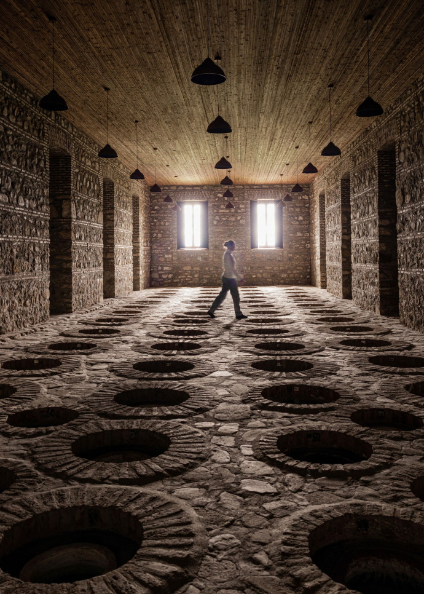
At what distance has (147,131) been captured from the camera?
11.2 m

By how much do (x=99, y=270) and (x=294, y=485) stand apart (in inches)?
425

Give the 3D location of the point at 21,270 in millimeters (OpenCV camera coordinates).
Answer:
(-3408, -466, 8086)

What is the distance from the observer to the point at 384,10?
5.79 metres

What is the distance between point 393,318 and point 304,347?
391 centimetres

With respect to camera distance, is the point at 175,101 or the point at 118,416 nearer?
the point at 118,416

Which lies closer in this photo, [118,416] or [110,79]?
[118,416]

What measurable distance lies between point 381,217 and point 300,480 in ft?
27.3

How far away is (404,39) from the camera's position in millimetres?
6480

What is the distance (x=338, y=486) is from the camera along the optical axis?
2.37 meters

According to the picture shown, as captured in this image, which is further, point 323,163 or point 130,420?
point 323,163

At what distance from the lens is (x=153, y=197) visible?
1972 cm

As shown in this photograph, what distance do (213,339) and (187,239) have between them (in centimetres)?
1372

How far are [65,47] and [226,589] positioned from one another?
7268 mm

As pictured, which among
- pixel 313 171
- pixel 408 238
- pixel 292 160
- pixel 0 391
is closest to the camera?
pixel 0 391

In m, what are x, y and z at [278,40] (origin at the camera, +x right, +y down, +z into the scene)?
(0.96, -3.73, 6.59)

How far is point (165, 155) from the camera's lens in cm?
1393

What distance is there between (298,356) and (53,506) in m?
3.73

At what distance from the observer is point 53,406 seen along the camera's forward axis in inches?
145

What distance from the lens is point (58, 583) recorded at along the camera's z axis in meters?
1.84

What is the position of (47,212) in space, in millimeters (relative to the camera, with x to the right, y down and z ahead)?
(-3314, -1697, 9094)

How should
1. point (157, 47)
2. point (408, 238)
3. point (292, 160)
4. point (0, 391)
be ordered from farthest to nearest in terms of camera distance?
1. point (292, 160)
2. point (408, 238)
3. point (157, 47)
4. point (0, 391)

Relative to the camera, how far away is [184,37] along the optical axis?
6438 millimetres
